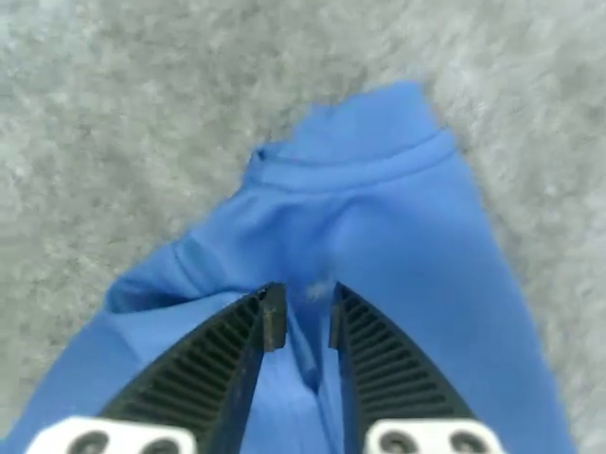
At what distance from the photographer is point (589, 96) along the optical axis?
0.14 metres

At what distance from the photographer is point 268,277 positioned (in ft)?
0.46

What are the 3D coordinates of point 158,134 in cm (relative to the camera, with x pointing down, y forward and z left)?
(-3.0, 13.8, 4.9)

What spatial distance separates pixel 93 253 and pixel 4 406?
8.6cm

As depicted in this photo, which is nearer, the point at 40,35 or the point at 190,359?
the point at 190,359

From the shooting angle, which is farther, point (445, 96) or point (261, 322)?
point (445, 96)

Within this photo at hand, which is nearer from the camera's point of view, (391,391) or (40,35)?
(391,391)

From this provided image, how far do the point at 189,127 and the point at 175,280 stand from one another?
5.0 cm

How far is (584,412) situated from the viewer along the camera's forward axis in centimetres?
19.0

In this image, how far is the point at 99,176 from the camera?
142 millimetres

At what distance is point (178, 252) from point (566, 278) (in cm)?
14.3

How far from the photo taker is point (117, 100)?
0.13 m

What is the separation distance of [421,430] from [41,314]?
14.8 cm

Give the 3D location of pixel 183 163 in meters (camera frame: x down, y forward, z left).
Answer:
(-0.021, 0.141, 0.043)

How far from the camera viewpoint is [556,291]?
166 mm

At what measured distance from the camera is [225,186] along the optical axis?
0.14 m

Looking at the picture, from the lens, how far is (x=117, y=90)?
0.13 metres

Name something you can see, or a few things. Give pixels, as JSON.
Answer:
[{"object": "stitched band", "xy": [360, 170]}]
